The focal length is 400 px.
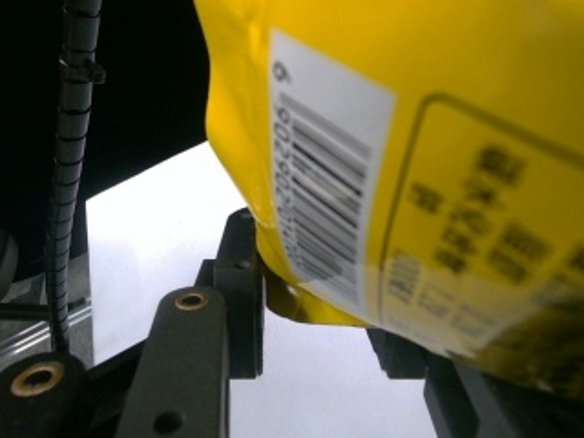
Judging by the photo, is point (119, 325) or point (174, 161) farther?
point (174, 161)

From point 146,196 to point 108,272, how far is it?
9.0cm

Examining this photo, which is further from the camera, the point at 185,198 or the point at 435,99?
the point at 185,198

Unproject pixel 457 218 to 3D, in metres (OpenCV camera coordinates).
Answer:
(0.018, 0.000, 0.045)

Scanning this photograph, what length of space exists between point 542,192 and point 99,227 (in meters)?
0.38

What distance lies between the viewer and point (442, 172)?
43 millimetres

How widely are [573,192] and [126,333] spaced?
281 millimetres

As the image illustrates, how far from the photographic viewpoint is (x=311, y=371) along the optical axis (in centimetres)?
21.5

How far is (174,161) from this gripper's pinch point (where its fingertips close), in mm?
328

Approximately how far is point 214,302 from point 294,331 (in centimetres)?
17.1

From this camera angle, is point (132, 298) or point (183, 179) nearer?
point (132, 298)

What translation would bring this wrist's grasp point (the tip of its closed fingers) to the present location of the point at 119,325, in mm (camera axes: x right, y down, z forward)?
(-126, 69, 161)

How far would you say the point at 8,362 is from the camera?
113.4 centimetres

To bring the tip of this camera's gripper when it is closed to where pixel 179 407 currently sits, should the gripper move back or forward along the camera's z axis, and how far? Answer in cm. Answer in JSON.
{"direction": "back", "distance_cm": 6.1}

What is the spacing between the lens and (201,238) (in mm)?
314

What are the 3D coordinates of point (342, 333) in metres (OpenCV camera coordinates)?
(0.028, 0.065, 0.227)

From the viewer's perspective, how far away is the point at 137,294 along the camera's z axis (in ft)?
0.95

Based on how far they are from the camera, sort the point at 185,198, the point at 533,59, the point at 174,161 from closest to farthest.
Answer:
the point at 533,59
the point at 185,198
the point at 174,161

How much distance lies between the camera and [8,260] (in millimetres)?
270

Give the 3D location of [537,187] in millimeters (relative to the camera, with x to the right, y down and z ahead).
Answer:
(23, -3, 38)

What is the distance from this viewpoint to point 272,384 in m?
0.22

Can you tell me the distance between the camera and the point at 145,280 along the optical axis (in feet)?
0.98

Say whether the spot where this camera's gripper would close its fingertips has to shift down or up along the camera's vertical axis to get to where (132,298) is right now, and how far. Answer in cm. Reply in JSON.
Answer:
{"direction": "down", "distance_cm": 5.2}

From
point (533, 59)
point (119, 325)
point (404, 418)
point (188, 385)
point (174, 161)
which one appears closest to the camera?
point (533, 59)

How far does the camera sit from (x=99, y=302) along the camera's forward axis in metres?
0.30
